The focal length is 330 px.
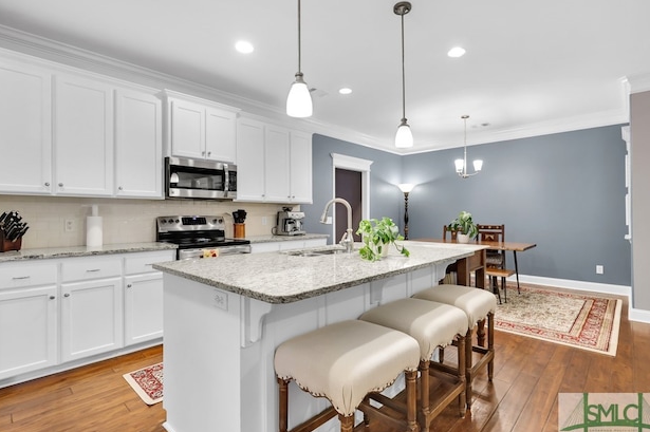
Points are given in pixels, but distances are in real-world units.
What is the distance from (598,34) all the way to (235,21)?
284 centimetres

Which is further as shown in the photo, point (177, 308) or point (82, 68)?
point (82, 68)

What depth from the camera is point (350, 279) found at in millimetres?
1315

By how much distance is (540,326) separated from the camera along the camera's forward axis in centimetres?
330

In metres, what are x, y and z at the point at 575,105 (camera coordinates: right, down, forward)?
(3.24, -1.43, 4.23)

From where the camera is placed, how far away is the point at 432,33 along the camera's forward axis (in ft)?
8.46

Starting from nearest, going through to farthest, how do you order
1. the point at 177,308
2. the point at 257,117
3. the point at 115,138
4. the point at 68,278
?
1. the point at 177,308
2. the point at 68,278
3. the point at 115,138
4. the point at 257,117

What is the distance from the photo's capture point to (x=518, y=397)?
6.91ft

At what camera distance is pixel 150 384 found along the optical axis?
229 cm

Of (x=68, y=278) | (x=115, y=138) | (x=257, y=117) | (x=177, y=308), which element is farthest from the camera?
(x=257, y=117)

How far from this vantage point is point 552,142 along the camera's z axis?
507 cm

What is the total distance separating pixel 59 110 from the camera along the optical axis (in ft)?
8.58

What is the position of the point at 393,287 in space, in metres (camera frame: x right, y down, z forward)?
(0.44, 0.46, 2.12)

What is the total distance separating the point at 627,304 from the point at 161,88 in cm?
595

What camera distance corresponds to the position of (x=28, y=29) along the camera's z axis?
2540mm

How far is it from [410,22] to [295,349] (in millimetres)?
2394

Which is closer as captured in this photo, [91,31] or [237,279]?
[237,279]

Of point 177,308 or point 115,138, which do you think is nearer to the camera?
point 177,308

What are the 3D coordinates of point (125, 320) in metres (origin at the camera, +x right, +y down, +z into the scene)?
(-1.63, 0.85, 2.73)

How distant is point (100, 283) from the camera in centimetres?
260

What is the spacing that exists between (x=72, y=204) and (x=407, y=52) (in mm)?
3233

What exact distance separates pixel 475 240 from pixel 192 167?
12.7 ft

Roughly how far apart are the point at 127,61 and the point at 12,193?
1486 millimetres
